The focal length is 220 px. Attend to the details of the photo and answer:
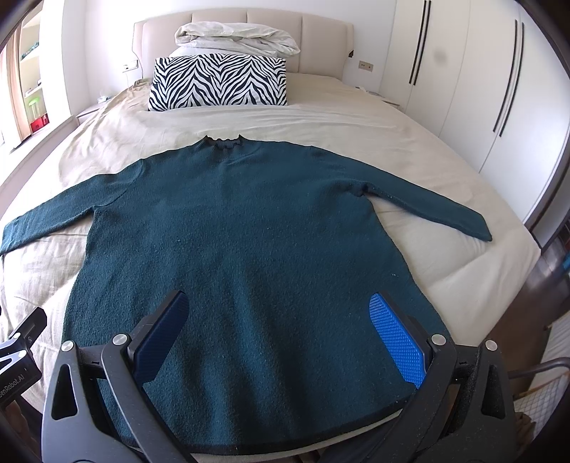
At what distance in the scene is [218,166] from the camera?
1.336ft

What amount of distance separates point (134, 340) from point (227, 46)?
3.781 ft

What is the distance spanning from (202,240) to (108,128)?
30.33 inches

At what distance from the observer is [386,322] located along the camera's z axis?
8.5cm

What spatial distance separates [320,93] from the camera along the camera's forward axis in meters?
0.986

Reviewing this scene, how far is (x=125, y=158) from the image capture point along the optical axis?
0.449 m

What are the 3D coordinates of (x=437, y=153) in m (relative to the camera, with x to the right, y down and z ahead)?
(0.610, -0.287, 0.642)

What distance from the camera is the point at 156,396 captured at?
0.130 m

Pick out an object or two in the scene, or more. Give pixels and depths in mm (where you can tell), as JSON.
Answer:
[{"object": "folded duvet", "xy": [235, 37]}, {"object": "bed", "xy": [356, 118], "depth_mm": 746}]

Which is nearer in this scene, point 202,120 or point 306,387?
point 306,387

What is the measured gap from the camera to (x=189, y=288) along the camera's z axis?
8.61 inches

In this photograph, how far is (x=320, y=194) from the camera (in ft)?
1.183

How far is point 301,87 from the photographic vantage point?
3.413ft

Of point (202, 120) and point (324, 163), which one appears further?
point (202, 120)

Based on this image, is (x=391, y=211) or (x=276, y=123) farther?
(x=276, y=123)

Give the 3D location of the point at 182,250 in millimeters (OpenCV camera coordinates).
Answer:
(-116, 28, 253)

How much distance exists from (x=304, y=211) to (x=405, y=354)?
27.4cm

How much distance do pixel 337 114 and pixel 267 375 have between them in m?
0.857
